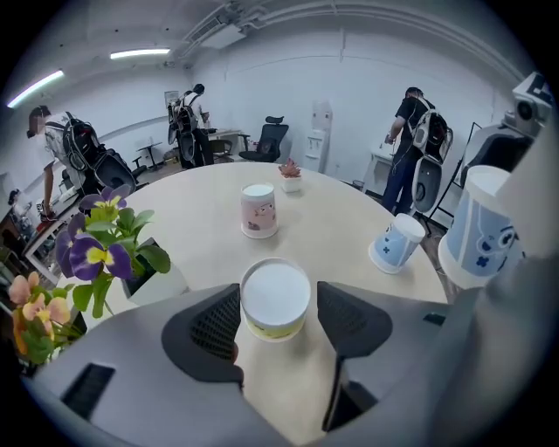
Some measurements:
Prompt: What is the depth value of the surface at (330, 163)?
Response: 207.7 cm

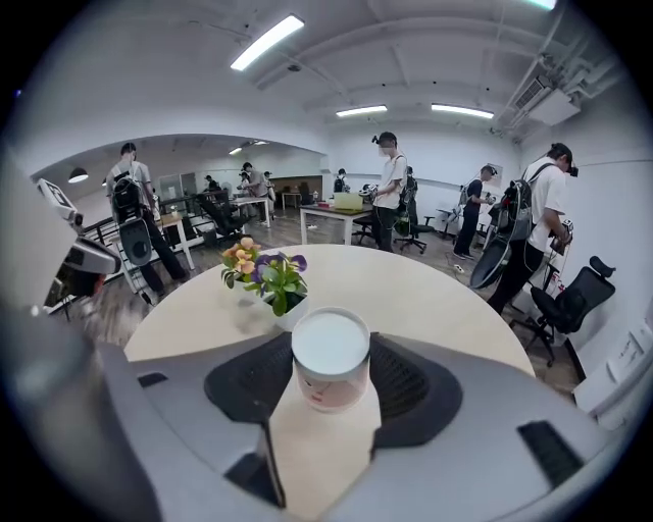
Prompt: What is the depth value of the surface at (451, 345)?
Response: 24.9 cm

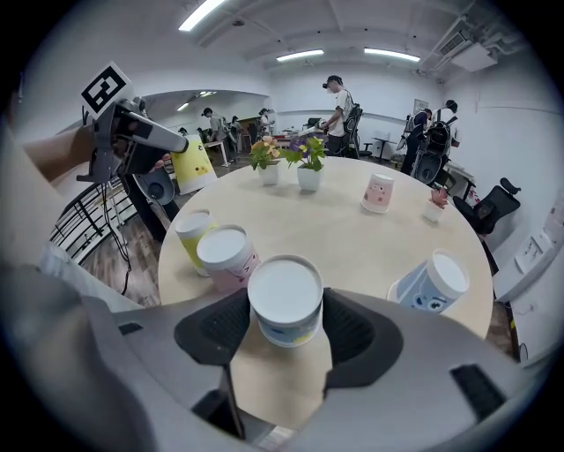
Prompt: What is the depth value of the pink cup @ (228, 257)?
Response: 11.0 cm

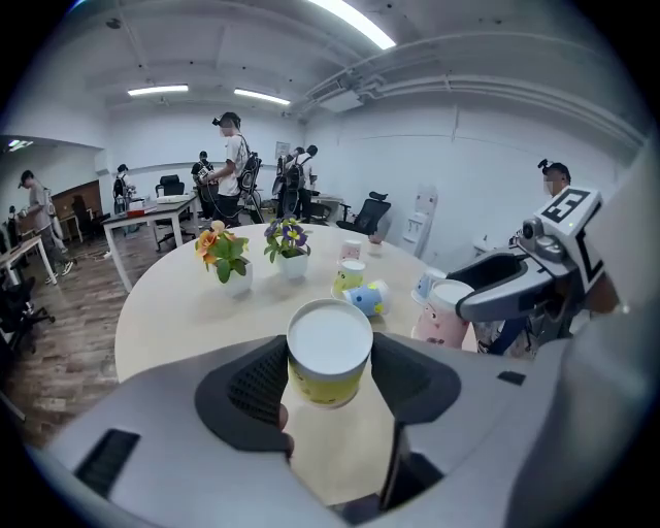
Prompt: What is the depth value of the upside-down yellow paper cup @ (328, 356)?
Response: 7.6 cm

